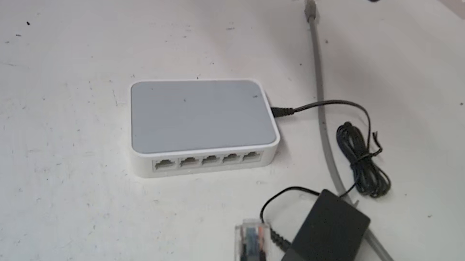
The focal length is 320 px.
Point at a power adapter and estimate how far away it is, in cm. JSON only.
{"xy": [318, 258], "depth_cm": 18.0}
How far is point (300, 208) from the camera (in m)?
0.227
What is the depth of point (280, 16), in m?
0.383
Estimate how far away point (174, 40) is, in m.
0.317
